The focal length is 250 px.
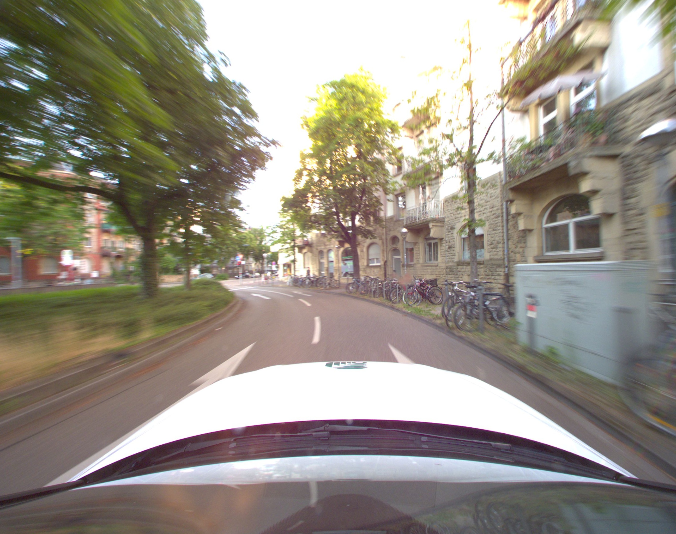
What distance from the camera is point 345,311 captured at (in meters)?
9.39

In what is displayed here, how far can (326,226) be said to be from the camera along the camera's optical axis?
2110cm

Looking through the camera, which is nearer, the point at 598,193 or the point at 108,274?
the point at 598,193

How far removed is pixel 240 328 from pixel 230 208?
7.30m

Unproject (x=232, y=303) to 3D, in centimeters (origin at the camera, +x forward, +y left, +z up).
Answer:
(1139, 496, -169)

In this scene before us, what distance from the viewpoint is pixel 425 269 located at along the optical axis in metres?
17.1

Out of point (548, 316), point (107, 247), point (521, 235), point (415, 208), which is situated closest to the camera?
point (548, 316)

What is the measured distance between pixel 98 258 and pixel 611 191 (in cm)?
5849

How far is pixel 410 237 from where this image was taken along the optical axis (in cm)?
1768

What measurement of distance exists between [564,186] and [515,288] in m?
6.23

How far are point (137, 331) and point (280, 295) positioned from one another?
10947mm

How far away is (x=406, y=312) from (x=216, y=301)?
275 inches

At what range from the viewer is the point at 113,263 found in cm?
4422

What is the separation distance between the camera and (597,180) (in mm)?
7019

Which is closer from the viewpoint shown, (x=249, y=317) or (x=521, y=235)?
(x=249, y=317)

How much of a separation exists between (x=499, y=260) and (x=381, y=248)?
10824mm

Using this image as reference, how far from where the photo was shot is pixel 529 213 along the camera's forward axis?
384 inches

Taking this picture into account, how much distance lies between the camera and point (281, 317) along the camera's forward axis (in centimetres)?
874

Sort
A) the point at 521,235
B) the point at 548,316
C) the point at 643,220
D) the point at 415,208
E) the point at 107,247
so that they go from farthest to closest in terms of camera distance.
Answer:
the point at 107,247, the point at 415,208, the point at 521,235, the point at 643,220, the point at 548,316

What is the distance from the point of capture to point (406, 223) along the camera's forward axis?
1753 cm

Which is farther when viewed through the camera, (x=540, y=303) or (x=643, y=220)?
(x=643, y=220)

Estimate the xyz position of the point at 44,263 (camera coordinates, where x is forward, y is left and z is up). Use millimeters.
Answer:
(36293, 42788, 340)

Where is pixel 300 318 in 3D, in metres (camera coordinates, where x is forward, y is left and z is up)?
(8.22, 1.37, -1.71)
